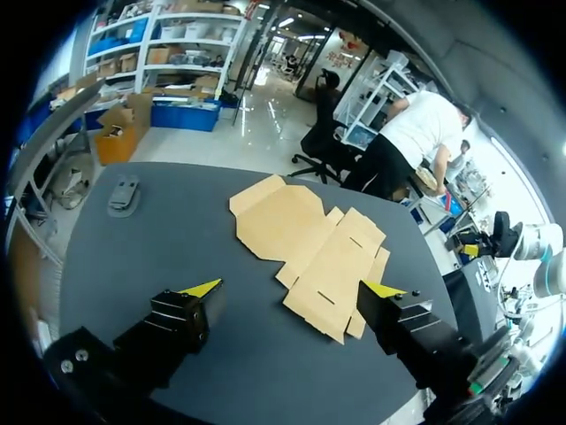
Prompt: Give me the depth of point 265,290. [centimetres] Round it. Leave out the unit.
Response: 31

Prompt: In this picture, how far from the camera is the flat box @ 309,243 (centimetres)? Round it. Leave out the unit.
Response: 42

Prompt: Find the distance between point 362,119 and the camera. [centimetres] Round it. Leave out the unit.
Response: 257

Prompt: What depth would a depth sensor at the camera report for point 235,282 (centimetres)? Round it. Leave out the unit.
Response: 30

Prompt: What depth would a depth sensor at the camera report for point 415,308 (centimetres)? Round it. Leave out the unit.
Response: 6

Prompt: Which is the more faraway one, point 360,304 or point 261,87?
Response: point 261,87

